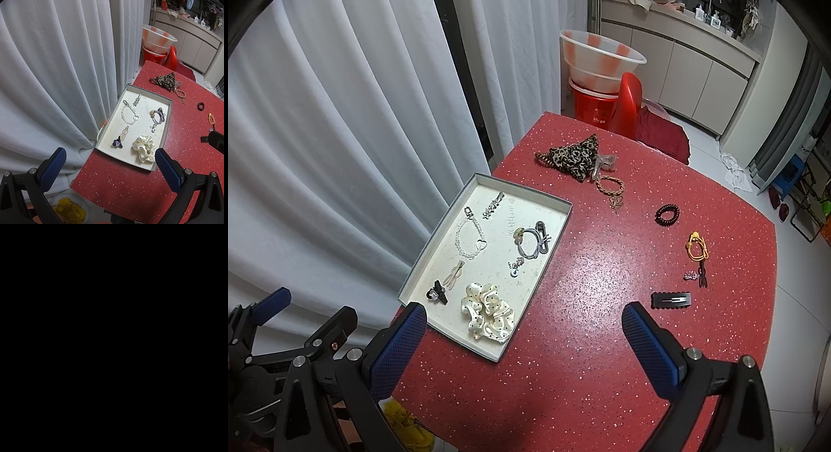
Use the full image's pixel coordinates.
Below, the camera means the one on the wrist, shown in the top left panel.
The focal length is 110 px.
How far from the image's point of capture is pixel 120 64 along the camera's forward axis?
72.1cm

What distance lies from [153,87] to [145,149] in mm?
312

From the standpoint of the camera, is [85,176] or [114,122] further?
[114,122]

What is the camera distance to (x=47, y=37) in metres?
0.186

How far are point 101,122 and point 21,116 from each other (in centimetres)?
58.3

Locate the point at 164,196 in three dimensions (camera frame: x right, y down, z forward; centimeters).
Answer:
(18.6, 28.9, 24.6)

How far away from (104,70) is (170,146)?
1.479 feet

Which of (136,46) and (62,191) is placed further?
(136,46)

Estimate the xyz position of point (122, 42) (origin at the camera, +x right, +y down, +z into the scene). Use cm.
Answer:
(7.0, -43.9, 57.1)

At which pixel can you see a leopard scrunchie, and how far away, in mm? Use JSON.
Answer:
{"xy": [166, 80], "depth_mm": 458}

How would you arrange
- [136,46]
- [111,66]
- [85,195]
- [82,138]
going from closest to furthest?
1. [85,195]
2. [111,66]
3. [82,138]
4. [136,46]

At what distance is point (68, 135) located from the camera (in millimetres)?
543

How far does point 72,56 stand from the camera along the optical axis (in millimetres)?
323

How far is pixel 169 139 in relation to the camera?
0.350m

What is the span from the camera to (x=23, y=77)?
7.61 inches

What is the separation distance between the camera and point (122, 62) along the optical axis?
711 millimetres

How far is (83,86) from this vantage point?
18.05 inches

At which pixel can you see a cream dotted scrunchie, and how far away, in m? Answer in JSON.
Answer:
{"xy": [144, 149], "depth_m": 0.288}

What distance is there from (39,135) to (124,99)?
1.275 ft

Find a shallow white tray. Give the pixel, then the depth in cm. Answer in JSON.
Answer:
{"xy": [169, 114], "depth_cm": 37.8}
